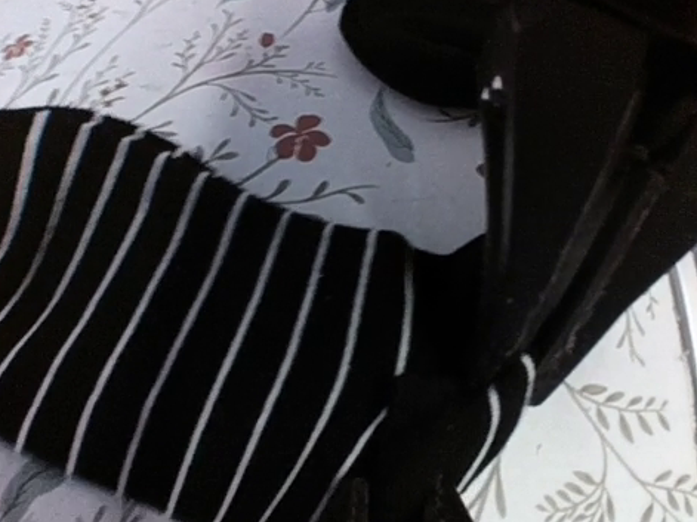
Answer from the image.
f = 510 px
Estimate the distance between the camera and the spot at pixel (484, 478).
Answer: 0.106 metres
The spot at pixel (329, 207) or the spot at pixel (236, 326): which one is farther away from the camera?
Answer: the spot at pixel (329, 207)
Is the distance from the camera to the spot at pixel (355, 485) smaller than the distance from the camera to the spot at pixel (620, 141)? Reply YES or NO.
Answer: NO
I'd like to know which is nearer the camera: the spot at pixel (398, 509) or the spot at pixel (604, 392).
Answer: the spot at pixel (398, 509)
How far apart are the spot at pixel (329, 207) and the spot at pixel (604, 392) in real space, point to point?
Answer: 0.089 metres
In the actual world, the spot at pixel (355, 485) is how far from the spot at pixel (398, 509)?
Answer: 0.009 metres
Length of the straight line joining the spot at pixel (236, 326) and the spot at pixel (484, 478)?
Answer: 0.066 metres
